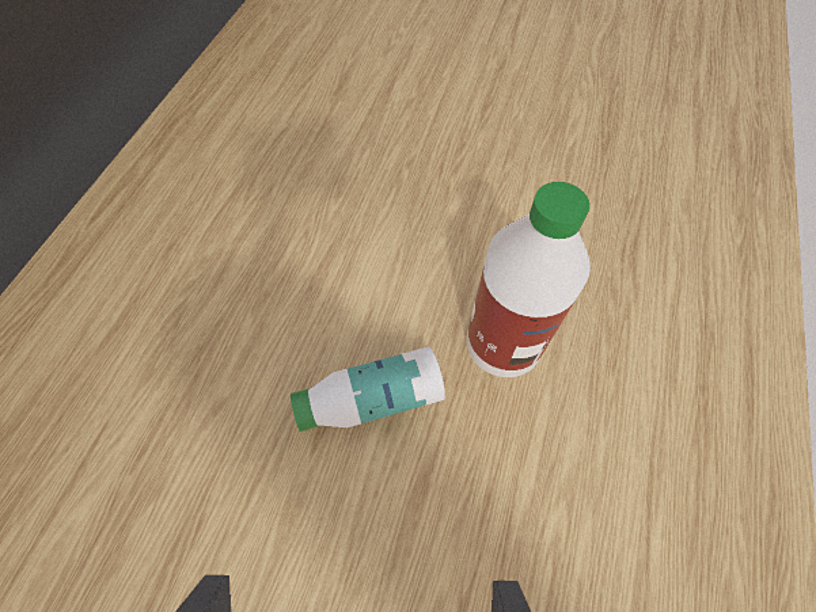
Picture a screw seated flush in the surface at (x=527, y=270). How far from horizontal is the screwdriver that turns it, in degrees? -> ~29 deg
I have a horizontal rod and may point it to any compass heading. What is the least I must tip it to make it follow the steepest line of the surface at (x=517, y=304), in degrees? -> ~89 deg
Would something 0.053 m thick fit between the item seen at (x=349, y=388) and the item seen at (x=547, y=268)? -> no
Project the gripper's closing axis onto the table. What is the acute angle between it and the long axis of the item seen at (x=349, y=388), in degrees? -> ~18 deg
